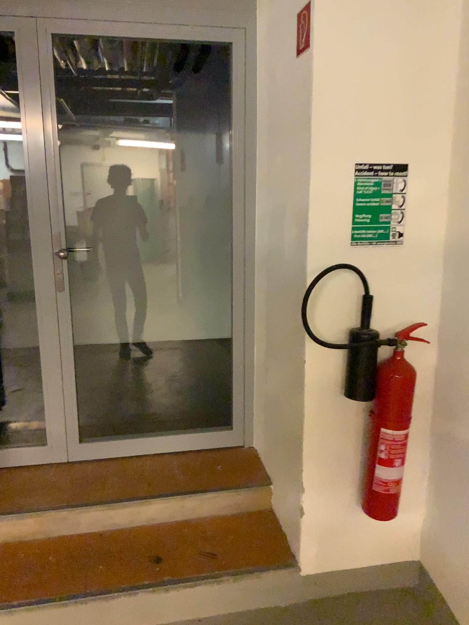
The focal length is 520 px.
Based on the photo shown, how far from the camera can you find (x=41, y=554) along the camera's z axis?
2.08 meters

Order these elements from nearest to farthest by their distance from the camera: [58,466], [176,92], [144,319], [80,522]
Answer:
1. [80,522]
2. [58,466]
3. [176,92]
4. [144,319]

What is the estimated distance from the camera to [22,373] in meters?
4.59

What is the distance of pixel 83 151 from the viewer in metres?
4.41

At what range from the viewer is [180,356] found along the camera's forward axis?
4.50 m

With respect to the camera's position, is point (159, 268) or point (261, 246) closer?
point (261, 246)

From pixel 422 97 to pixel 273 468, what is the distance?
160 centimetres

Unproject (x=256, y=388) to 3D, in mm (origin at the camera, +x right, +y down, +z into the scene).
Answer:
(114, 411, 2598)

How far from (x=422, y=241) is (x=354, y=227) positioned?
10.9 inches

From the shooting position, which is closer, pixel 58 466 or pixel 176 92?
pixel 58 466

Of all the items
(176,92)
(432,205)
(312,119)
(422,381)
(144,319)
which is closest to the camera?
(312,119)

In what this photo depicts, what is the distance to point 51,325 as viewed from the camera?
2498 millimetres

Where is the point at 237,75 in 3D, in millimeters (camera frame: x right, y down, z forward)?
(16, -1090, 2475)

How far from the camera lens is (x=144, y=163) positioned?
14.8 feet

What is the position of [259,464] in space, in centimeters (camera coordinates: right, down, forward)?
(12, 78, 256)

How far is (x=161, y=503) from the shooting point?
7.63 feet

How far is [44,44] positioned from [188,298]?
282 centimetres

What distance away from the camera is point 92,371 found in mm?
4219

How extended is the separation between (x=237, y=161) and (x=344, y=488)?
156cm

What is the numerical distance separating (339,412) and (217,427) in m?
1.00

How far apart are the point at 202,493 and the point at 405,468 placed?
2.96 feet

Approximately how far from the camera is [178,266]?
4.73 m
